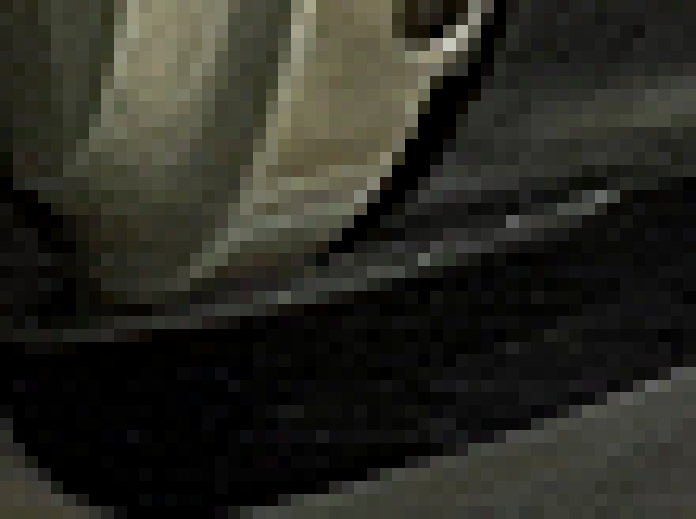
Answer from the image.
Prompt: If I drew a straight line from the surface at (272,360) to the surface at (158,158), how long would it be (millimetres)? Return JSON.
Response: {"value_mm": 107}

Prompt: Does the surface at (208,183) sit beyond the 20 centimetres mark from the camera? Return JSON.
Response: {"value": false}

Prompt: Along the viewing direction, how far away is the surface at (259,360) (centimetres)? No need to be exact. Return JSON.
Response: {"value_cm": 21}

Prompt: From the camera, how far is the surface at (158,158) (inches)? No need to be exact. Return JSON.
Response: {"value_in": 4}

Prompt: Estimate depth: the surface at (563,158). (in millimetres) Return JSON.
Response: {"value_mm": 123}

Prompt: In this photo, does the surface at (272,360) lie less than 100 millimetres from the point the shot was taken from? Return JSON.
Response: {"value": false}

